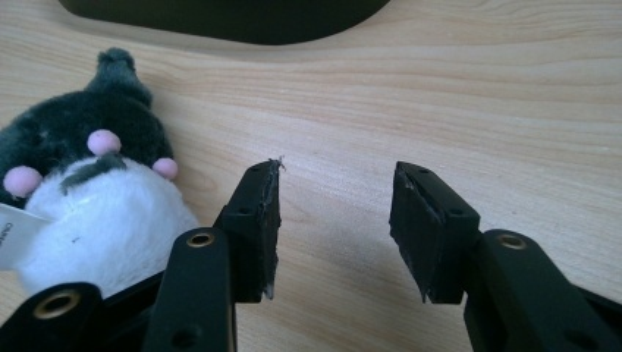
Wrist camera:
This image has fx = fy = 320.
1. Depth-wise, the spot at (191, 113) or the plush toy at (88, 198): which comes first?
plush toy at (88, 198)
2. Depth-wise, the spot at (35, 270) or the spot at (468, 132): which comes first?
spot at (35, 270)
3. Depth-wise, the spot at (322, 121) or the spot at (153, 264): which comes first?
spot at (153, 264)
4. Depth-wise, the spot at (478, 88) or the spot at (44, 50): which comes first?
spot at (478, 88)
